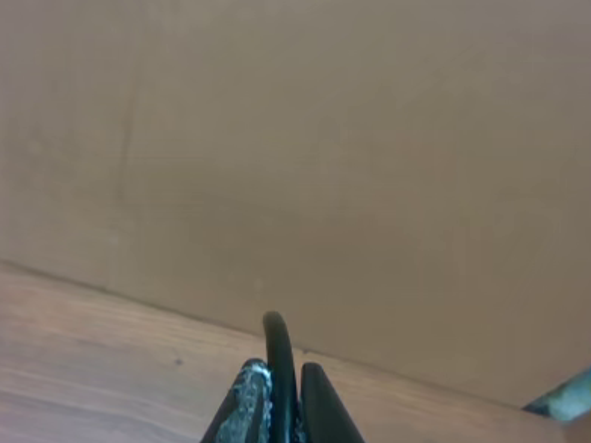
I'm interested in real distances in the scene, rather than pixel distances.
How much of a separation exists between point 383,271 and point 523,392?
1.132ft

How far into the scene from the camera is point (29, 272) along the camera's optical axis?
0.676 m

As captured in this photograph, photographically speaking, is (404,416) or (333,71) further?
(404,416)

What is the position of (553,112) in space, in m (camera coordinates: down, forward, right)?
(-0.100, 0.443, 0.236)

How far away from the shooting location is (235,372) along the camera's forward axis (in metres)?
0.673

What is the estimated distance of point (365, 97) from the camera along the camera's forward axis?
1.498ft

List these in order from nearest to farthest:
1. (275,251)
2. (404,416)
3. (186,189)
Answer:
1. (186,189)
2. (275,251)
3. (404,416)

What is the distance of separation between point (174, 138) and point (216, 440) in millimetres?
475

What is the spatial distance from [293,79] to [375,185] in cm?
14.7

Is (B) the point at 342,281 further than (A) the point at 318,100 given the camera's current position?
Yes

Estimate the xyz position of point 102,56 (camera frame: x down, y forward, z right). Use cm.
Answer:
(-15.6, 45.7, -18.3)

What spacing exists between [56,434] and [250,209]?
0.333m

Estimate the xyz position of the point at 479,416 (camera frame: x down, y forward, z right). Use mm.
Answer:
(294, 746, 278)

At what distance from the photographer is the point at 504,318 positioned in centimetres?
64.8

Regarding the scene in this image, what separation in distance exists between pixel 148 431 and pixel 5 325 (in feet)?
0.745

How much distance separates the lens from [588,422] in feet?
2.466

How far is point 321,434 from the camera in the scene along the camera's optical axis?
66 mm

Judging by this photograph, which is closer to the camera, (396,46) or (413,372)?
(396,46)

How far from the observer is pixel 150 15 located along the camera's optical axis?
1.400ft

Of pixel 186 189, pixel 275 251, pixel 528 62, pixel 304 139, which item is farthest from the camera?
pixel 275 251

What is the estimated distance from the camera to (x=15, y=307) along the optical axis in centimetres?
63.7

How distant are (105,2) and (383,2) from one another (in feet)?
0.791

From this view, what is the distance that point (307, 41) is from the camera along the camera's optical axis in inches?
16.80
